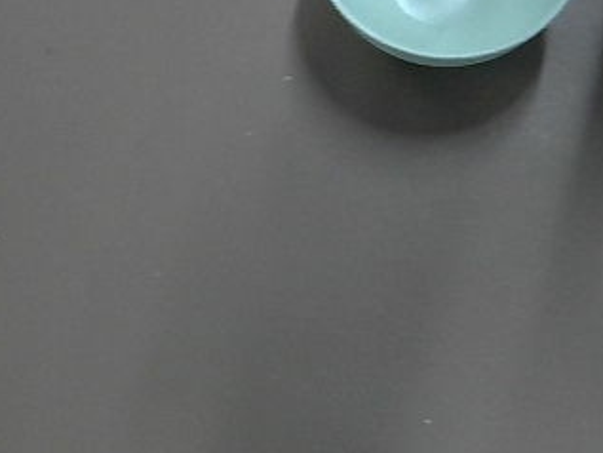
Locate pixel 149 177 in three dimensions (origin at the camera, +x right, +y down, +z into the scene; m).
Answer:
(-0.079, -0.026, 0.462)

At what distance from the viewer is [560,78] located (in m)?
0.450

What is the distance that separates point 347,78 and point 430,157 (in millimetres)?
61

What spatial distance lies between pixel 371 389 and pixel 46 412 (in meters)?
0.160

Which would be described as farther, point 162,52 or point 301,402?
point 162,52

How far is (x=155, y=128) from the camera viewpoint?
1.530ft

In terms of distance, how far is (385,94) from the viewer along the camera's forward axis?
45.8 centimetres

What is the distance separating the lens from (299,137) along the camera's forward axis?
458mm

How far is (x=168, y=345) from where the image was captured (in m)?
0.446

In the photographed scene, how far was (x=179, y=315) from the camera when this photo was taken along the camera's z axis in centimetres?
44.8

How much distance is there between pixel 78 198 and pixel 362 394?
0.177m

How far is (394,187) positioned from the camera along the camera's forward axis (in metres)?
0.449

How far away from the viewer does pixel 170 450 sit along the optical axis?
43.7 centimetres

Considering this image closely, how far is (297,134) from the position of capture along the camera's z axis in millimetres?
459

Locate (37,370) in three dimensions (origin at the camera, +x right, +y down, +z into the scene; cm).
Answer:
(-13.1, 7.1, 45.0)

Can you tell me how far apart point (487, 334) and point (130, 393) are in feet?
0.583

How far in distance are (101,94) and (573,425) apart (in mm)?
293

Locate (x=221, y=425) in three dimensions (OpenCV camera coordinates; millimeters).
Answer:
(-38, 96, 437)

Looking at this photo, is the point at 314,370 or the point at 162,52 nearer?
the point at 314,370

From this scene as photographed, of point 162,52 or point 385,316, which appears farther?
point 162,52

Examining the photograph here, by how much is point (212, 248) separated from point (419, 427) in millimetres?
135
